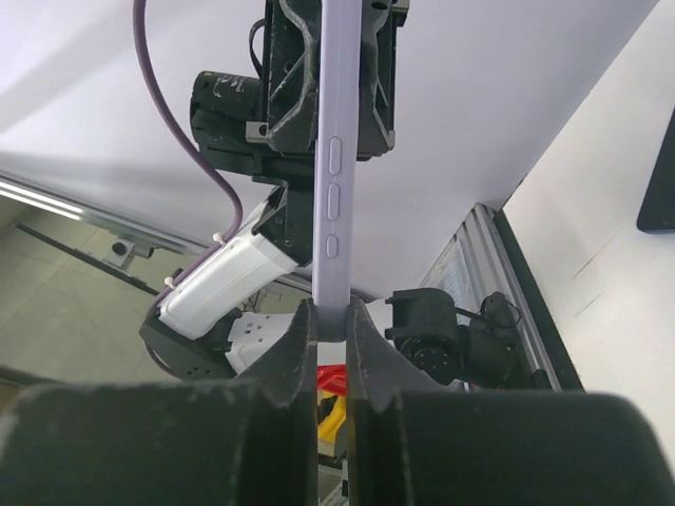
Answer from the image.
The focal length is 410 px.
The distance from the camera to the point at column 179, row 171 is 71 centimetres.
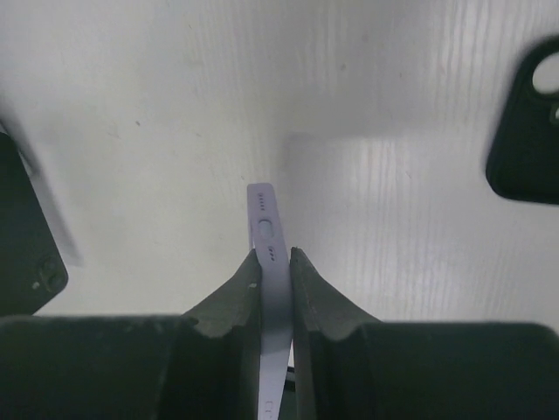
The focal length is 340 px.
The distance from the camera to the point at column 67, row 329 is 3 centimetres.
